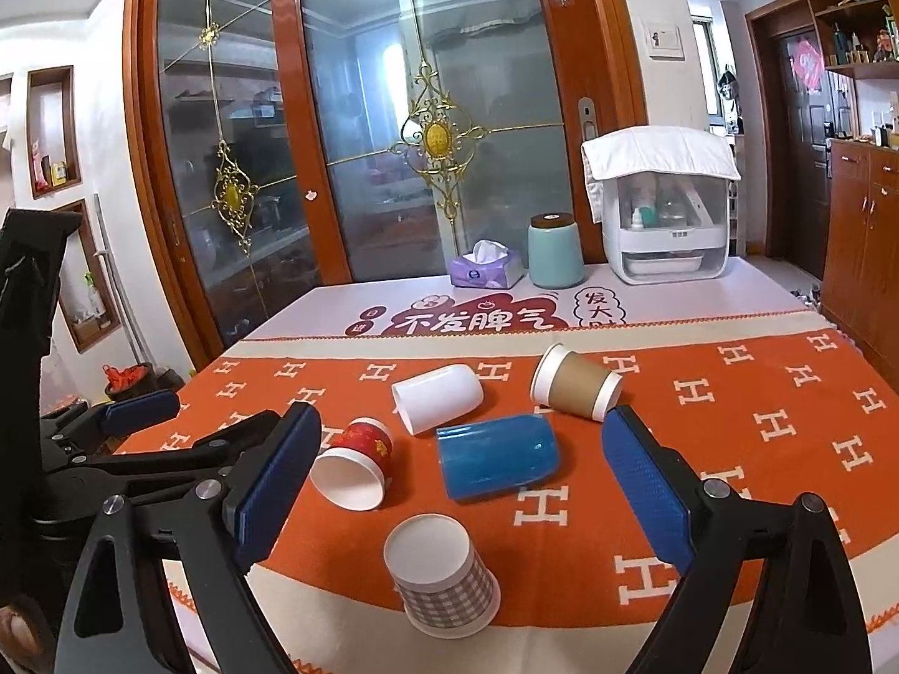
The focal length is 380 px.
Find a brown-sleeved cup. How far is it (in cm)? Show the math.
Pixel: (576, 382)
Opposite edges: (563, 413), (589, 360)
Size in the image = sqrt((589 - 563)^2 + (413 - 360)^2) = 59 px
True size ≈ 6.4 cm
Depth = focal length * true size / size in the image = 380 * 6.4 / 59 = 41.2 cm
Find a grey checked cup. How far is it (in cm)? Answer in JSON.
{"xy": [442, 579], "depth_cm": 17.7}
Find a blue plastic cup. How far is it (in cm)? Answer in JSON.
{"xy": [495, 457], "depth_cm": 31.0}
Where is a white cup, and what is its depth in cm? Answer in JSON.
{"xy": [437, 398], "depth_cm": 41.2}
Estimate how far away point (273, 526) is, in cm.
7.4
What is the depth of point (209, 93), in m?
0.904
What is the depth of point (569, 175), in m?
0.840
